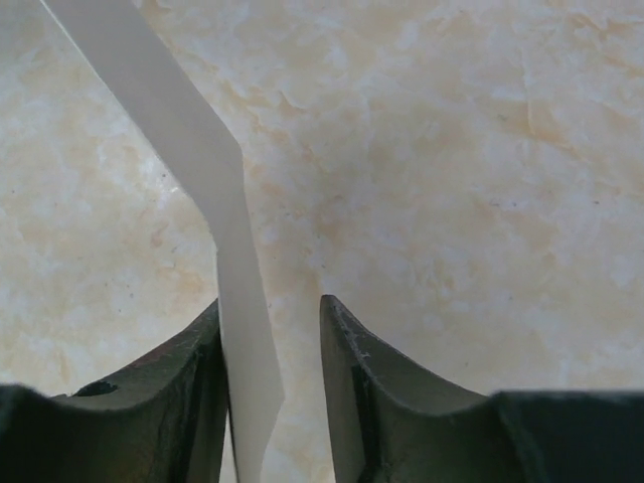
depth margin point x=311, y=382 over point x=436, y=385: 22.0 centimetres.
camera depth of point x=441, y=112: 33.1 centimetres.
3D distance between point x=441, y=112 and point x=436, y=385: 28.9 centimetres.
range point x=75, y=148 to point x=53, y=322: 13.9 centimetres.
